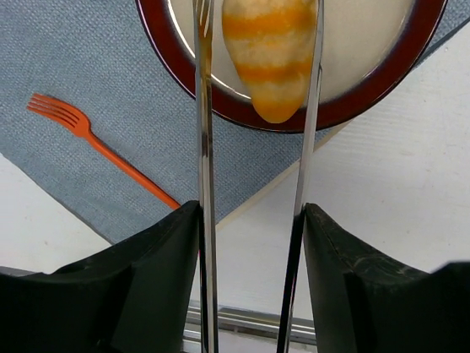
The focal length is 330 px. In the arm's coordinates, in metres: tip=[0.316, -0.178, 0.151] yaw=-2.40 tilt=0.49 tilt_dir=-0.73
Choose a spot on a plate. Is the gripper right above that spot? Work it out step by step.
Plate: at (383, 10)
Spot straight below the gripper: (266, 133)
Offset right in the picture: about 0.078 m
Offset up in the picture: about 0.087 m
Picture right, in the arm's axes = (cos(yaw), sin(yaw)) = (cos(-2.40), sin(-2.40)) = (-0.737, -0.675)
Picture up, in the arm's axes = (-sin(yaw), cos(yaw)) = (0.675, -0.737)
Move = offset right * picture right + offset up * picture up = 0.078 * (-0.737, -0.675) + 0.087 * (0.675, -0.737) = (0.001, -0.117) m
New position = tip + move = (0.316, -0.178) + (0.001, -0.117) = (0.317, -0.295) m
Distance to move = sqrt(0.001^2 + (-0.117)^2) = 0.117 m
Lined up (within 0.02 m)? 0.117 >= 0.02, so no
